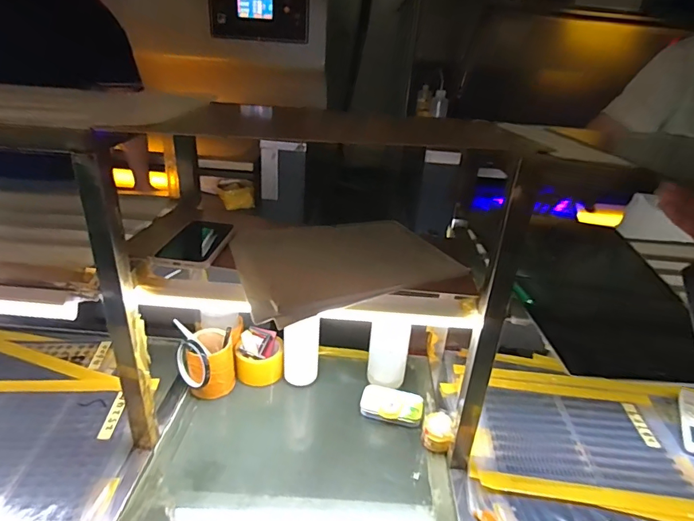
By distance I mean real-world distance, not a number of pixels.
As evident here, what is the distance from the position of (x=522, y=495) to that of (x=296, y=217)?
4.117ft

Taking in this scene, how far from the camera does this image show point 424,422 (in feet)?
2.486

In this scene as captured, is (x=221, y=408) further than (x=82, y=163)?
Yes

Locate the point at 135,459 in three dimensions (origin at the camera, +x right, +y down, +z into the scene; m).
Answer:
(-0.328, 0.310, 0.679)

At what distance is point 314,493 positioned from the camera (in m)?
0.677

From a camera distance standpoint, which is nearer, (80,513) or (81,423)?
(80,513)

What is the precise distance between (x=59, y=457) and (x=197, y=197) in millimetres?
473

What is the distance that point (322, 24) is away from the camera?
2008 millimetres

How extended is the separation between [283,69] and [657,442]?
2.031 meters

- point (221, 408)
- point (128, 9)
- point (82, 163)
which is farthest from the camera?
point (128, 9)

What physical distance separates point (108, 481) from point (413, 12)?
8.740 feet

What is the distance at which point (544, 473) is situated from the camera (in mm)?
720

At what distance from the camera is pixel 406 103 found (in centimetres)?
245.5

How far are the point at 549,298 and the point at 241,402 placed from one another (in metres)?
0.830

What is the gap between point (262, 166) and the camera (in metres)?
1.625

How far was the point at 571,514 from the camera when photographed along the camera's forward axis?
663 millimetres

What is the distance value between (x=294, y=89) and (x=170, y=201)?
5.108ft

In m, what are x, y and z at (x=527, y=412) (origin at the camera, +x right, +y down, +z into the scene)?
(0.352, 0.295, 0.849)

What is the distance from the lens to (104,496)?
0.619 metres

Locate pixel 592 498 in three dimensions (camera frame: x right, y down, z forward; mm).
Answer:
(386, 375, 688)

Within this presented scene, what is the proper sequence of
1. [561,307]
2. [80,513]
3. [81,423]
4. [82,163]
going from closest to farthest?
[82,163], [80,513], [81,423], [561,307]

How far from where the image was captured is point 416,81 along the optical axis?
7.579 feet

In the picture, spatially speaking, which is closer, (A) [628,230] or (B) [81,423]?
(B) [81,423]
